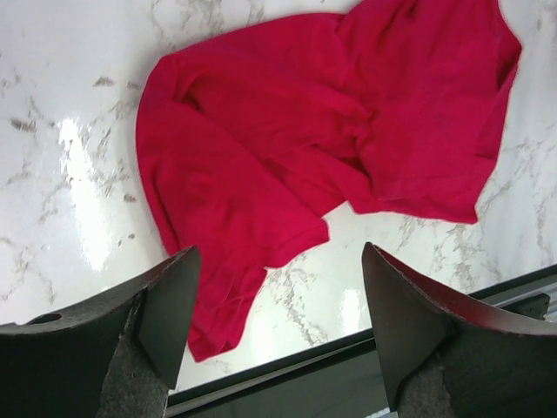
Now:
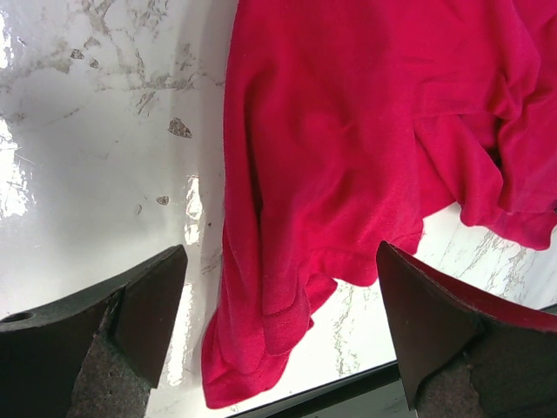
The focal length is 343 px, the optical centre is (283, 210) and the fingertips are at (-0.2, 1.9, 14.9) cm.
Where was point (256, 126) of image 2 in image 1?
[160, 190]
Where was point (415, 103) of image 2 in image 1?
[268, 148]
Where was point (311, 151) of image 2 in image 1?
[195, 194]
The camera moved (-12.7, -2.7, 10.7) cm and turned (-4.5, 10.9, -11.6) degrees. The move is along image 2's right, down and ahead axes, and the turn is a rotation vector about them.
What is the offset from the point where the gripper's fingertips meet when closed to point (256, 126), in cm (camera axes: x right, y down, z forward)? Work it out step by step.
In image 1: (160, 190)
Lens distortion: small
Without the rotation = (160, 190) rotated by (4.5, -10.9, 11.6) degrees = (89, 126)
Parallax in x = 89 - 256 = -167 px
Pixels from centre = 89 - 283 = -194 px
Depth = (focal length * move right - pixels from centre * move ahead) / parallax = (343 * (-12.7) - (-194) * 10.7) / (-167) = (-4356.1 - (-2075.8)) / (-167) = -2280.3 / (-167) = 13.7 cm
Right of the camera = (x - centre x) * depth / focal length = (256 - 283) * 13.7 / 343 = -1.1 cm
Down from the camera = (y - centre y) * depth / focal length = (126 - 210) * 13.7 / 343 = -3.4 cm
From the fingertips = (right, down, depth) - fingertips = (-1.1, -3.4, 13.7) - (-0.2, 1.9, 14.9) = (-0.9, -5.3, -1.2) cm
Between the fingers? no
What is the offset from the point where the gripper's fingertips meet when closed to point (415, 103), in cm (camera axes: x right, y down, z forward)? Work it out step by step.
In image 1: (268, 148)
Lens distortion: small
Without the rotation = (268, 148) rotated by (4.5, -10.9, 11.6) degrees = (217, 109)
Parallax in x = 217 - 415 = -198 px
Pixels from centre = 217 - 283 = -66 px
Depth = (focal length * move right - pixels from centre * move ahead) / parallax = (343 * (-12.7) - (-66) * 10.7) / (-198) = (-4356.1 - (-706.2)) / (-198) = -3649.9 / (-198) = 18.4 cm
Right of the camera = (x - centre x) * depth / focal length = (415 - 283) * 18.4 / 343 = 7.1 cm
Down from the camera = (y - centre y) * depth / focal length = (103 - 210) * 18.4 / 343 = -5.7 cm
From the fingertips = (right, down, depth) - fingertips = (7.1, -5.7, 18.4) - (-0.2, 1.9, 14.9) = (7.3, -7.6, 3.5) cm
Between the fingers? no
